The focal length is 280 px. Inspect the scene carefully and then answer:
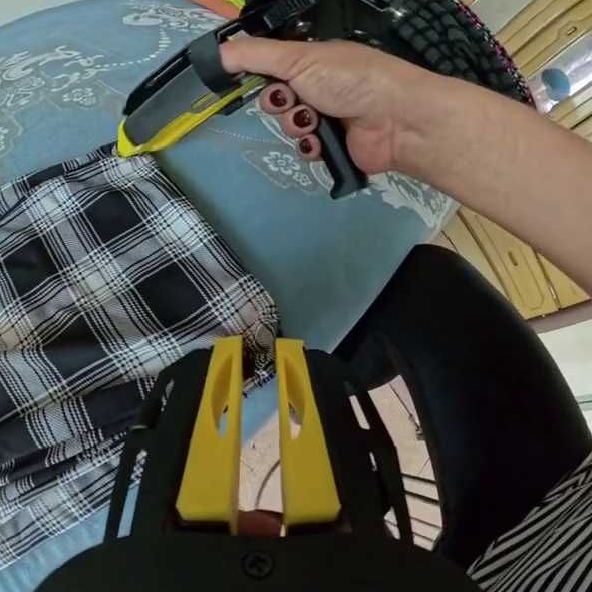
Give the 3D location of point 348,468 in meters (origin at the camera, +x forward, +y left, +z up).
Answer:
(0.066, -0.016, -0.045)

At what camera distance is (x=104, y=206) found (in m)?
0.233

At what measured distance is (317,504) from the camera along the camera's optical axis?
0.185 feet

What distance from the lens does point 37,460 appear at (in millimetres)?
133

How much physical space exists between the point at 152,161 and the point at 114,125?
3.97 inches

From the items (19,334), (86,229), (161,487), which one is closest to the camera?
(161,487)

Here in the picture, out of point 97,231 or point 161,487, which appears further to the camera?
point 97,231

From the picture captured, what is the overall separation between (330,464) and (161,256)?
0.233 m

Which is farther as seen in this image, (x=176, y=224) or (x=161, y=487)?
(x=176, y=224)

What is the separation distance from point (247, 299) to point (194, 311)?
1.91 inches

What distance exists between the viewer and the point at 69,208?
21.7 centimetres

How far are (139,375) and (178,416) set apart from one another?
151 millimetres

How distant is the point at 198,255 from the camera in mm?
253

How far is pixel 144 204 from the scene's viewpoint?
25.2 centimetres

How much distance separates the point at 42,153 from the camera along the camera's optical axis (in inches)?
9.28

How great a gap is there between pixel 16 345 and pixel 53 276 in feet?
0.230

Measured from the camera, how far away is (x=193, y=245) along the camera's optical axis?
10.04 inches

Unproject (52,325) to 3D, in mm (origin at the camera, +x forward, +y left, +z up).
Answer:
(179, 202, -15)

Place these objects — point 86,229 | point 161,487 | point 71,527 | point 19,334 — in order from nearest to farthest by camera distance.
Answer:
point 161,487 < point 71,527 < point 19,334 < point 86,229

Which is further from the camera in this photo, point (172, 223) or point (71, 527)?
point (172, 223)

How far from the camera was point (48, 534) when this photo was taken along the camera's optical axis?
0.109 m

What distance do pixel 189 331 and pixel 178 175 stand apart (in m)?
0.190

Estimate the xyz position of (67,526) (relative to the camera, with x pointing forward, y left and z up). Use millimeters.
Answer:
(121, 177, -174)
